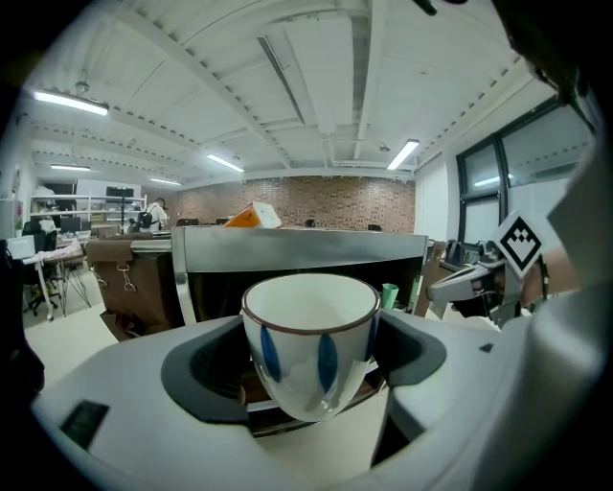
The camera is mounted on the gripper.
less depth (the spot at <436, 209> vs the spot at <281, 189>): The spot at <436, 209>
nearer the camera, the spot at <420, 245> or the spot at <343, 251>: The spot at <343, 251>
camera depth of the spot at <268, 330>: 72 millimetres
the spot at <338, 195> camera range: 3703 millimetres
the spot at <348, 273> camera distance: 885 millimetres
